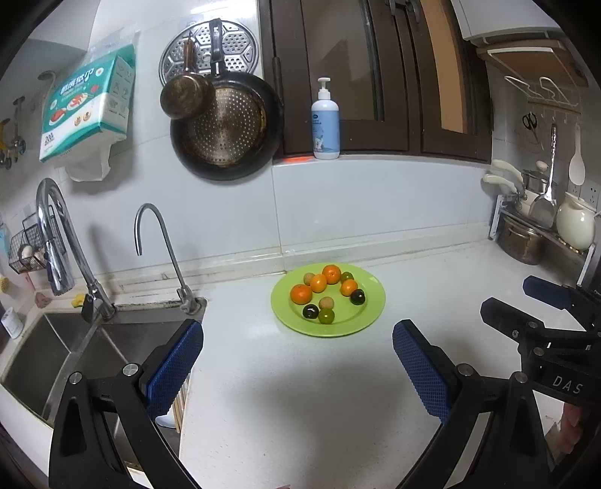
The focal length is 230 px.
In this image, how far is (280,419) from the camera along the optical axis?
9.64 inches

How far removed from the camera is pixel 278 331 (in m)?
0.39

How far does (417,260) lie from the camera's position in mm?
547

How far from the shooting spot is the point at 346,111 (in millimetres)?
483

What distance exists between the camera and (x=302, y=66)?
405mm

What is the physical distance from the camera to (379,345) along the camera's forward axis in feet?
1.11

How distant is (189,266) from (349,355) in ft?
1.36

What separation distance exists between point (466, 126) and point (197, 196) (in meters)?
0.82

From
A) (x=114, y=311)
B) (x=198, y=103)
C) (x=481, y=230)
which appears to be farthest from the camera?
(x=481, y=230)

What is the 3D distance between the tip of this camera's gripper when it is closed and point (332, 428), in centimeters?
21.0

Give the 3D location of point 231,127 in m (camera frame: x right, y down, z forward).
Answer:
(-0.123, -0.232, 0.362)

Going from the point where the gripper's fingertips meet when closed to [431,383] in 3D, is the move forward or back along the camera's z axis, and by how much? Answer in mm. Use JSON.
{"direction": "back", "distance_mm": 64}

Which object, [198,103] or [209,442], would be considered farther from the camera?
[198,103]

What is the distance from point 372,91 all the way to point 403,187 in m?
0.27

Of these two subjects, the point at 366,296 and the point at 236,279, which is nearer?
the point at 366,296

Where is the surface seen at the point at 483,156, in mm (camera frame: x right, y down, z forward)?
(645, -342, 559)

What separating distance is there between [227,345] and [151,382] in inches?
13.01

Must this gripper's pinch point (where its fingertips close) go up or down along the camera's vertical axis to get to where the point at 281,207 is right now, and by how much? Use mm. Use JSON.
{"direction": "up", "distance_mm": 139}

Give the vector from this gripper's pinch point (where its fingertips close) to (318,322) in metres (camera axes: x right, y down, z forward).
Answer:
(0.035, 0.083, 0.263)

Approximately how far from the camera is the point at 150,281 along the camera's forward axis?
0.51 metres

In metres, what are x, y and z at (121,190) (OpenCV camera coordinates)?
(-0.414, -0.151, 0.410)

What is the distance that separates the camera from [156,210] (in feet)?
1.14

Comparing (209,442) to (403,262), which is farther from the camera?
(403,262)

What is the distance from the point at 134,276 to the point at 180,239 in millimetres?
192

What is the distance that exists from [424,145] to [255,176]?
46.9cm

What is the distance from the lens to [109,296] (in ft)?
1.63

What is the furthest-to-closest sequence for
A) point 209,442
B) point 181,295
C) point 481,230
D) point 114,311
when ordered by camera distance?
point 481,230 → point 114,311 → point 181,295 → point 209,442
